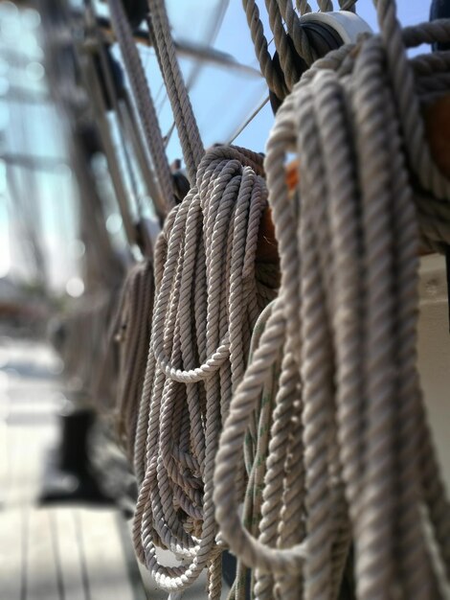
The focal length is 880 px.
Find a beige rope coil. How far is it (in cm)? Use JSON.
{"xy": [191, 338], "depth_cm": 144.9}
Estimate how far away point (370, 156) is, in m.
1.01
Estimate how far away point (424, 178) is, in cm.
105.5
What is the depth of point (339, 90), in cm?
104.6
